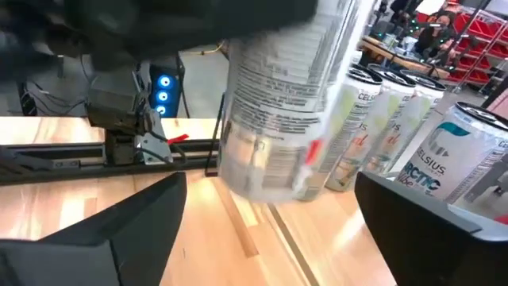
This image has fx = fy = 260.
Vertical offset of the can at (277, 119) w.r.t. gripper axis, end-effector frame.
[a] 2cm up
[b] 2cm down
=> [a]
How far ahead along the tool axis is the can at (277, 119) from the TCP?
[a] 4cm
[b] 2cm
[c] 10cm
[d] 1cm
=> [b]
